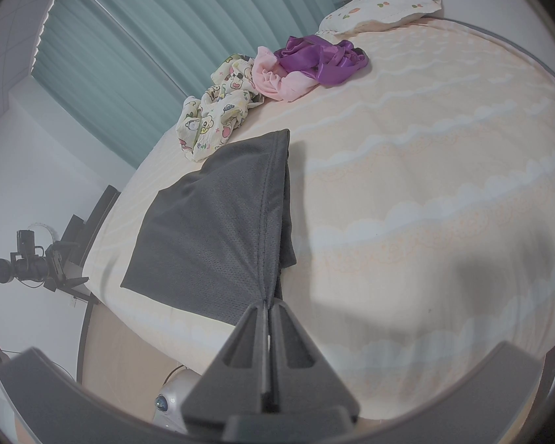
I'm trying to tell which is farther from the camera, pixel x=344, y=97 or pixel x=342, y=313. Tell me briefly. Farther: pixel x=344, y=97
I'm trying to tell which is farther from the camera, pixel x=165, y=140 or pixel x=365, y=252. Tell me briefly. Farther: pixel x=165, y=140
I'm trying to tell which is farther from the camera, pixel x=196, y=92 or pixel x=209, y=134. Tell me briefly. Farther: pixel x=196, y=92
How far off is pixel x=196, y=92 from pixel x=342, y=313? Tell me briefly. I'd say 1941mm.
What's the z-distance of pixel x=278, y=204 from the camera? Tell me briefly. Estimated at 127mm.
